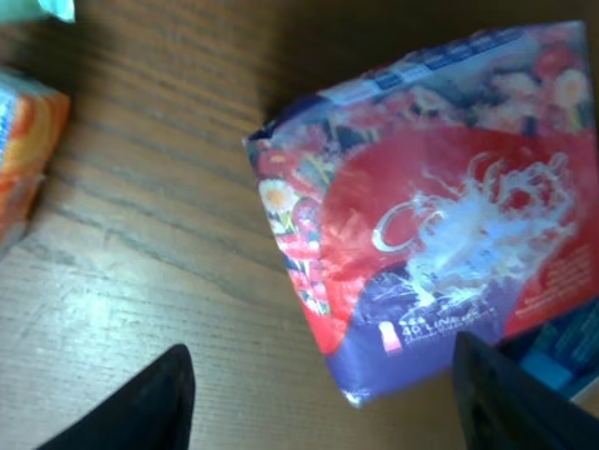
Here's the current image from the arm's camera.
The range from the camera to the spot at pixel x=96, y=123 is 17 centimetres.
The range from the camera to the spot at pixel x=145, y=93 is 17 centimetres.
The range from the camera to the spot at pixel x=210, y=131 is 18 centimetres.
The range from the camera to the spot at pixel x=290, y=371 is 22 centimetres.
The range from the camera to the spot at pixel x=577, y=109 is 13 centimetres.
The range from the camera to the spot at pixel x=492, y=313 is 15 centimetres.
